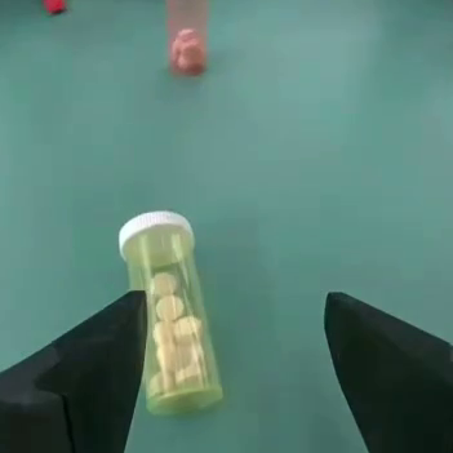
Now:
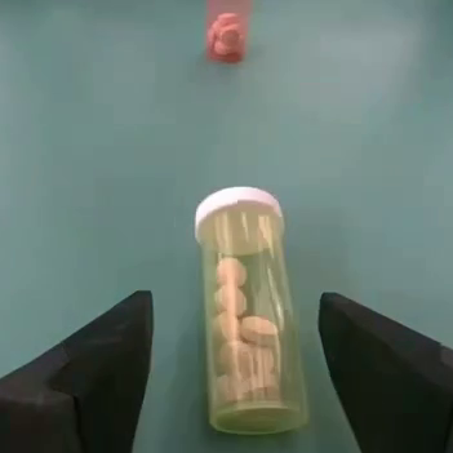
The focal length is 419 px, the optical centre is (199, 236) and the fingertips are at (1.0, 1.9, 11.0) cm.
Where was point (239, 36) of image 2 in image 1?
[200, 50]
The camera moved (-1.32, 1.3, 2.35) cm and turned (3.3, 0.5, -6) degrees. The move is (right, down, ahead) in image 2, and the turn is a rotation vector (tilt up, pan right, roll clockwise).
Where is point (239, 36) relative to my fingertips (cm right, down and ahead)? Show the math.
Match in image 1: (200, 50)
Lens distortion: small
With the camera's turn undone = (200, 50) rotated by (-3.3, -0.5, 6) degrees = (214, 79)
Disparity in y = 79 - 36 = 43 px
Pixels from centre = 79 - 236 = -157 px
Depth = (focal length * move down - pixels from centre * move ahead) / disparity = (419 * 1.3 - (-157) * 2.35) / 43 = (544.7 - (-368.95)) / 43 = 913.65 / 43 = 21.2 cm
Right of the camera = (x - centre x) * depth / focal length = (239 - 199) * 21.2 / 419 = 2.0 cm
Down from the camera = (y - centre y) * depth / focal length = (36 - 236) * 21.2 / 419 = -10.1 cm
From the fingertips = (right, down, depth) - fingertips = (2.0, -10.1, 21.2) - (1.0, 1.9, 11.0) = (1.0, -12.0, 10.2) cm
Between the fingers? no
